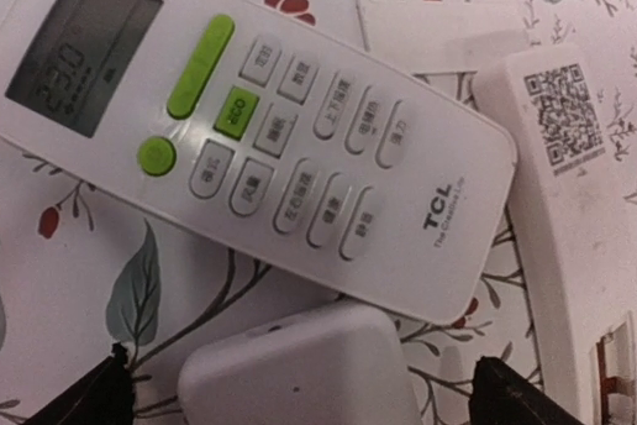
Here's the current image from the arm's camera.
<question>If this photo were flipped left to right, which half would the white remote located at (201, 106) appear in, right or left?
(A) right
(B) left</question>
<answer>(A)</answer>
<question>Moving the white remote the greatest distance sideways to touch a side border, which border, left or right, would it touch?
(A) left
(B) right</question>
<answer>(B)</answer>
